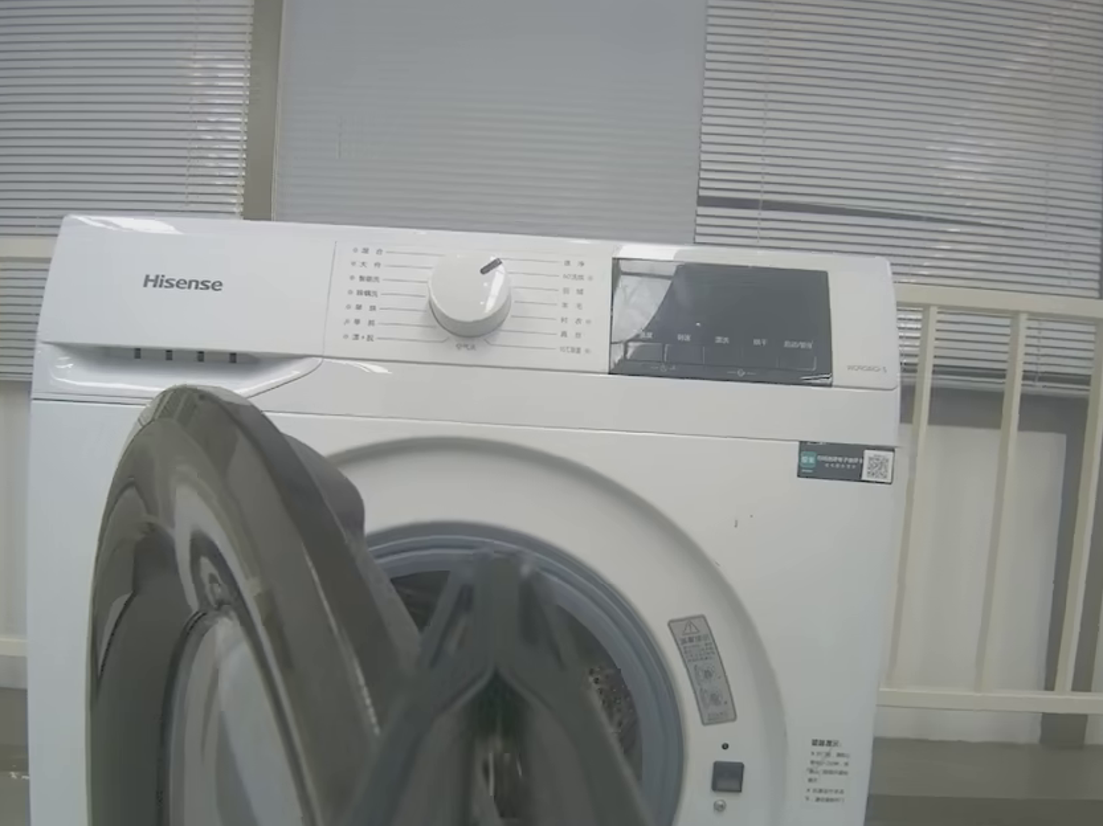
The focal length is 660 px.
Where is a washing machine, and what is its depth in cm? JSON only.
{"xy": [595, 405], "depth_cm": 44.7}
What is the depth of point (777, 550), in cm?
44.3
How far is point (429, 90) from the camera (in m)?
1.254
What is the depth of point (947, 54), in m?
1.180
